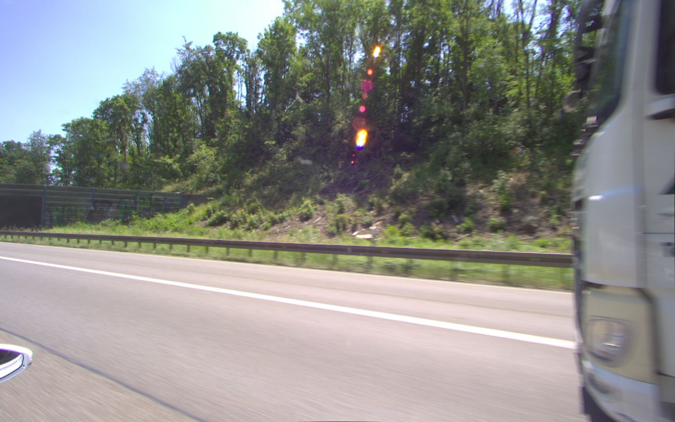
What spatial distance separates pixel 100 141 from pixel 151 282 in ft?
290

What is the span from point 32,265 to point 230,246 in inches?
250

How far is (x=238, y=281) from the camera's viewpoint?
28.5ft

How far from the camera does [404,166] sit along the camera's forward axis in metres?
33.1

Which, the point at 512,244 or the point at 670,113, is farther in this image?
the point at 512,244

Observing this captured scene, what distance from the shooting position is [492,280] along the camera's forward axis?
9063 millimetres

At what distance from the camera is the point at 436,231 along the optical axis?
18.9m

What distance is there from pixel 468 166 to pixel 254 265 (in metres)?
23.6

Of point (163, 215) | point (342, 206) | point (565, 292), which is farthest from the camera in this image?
point (163, 215)

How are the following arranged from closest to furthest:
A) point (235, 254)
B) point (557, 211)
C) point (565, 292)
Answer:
point (565, 292) < point (235, 254) < point (557, 211)

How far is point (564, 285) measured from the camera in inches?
324

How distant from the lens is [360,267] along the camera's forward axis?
11.1 metres

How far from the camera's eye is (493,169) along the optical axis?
2747 cm

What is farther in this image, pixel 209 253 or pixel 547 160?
pixel 547 160

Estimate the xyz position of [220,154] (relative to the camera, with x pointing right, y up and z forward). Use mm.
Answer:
(-15848, 8123, 46767)

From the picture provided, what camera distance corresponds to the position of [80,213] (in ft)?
111

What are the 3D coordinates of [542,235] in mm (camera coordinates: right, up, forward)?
(10348, -885, 17474)

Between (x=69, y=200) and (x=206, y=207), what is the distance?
14.1 m

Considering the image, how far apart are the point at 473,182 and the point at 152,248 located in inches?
871

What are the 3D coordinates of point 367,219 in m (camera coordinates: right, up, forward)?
(2.01, -0.12, 23.19)

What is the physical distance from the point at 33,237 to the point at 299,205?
1929cm

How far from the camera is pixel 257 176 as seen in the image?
4057 centimetres

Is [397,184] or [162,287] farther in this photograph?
[397,184]
